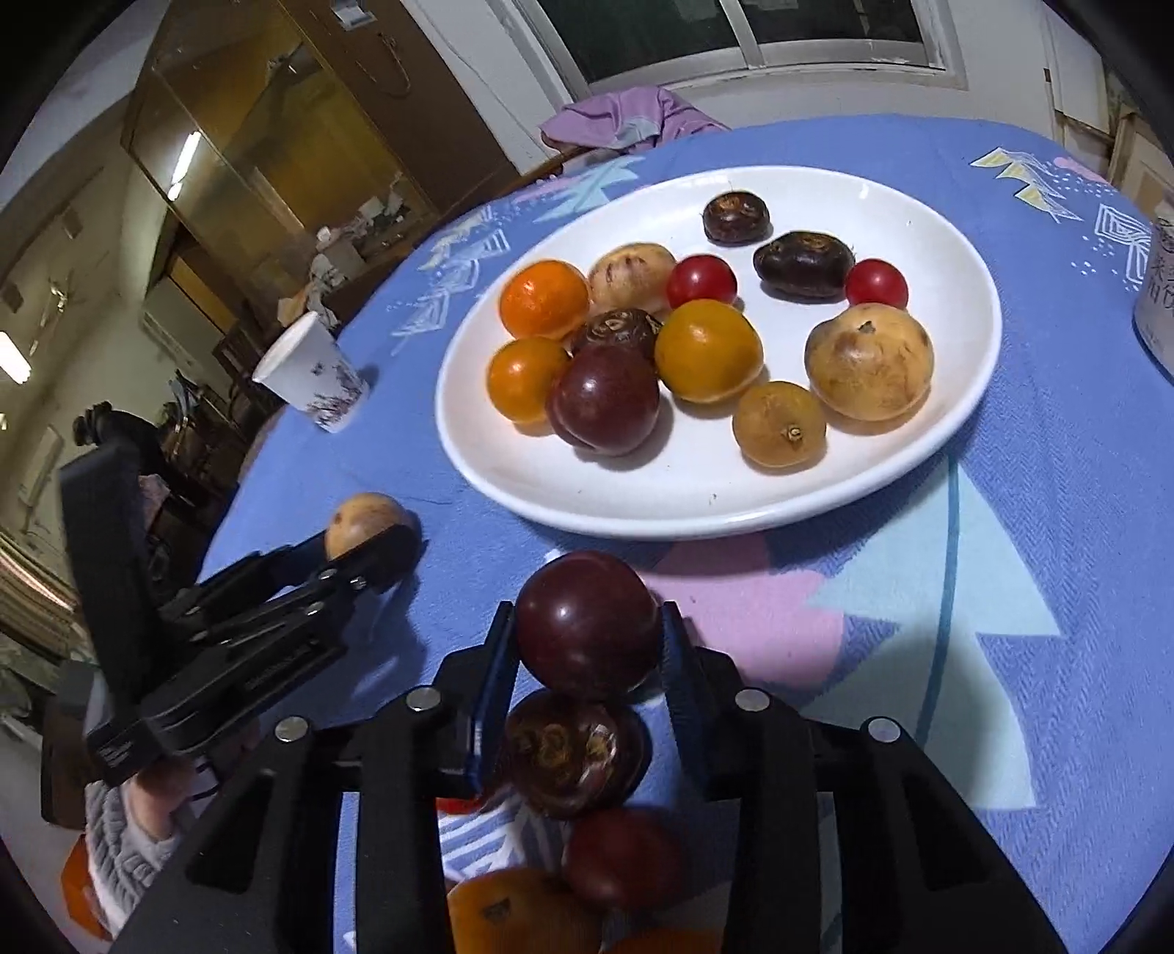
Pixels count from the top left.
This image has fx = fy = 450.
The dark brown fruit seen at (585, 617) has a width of 3.6 centimetres.
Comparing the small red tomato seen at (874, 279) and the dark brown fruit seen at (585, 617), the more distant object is the small red tomato.
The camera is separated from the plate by 14.9 centimetres.
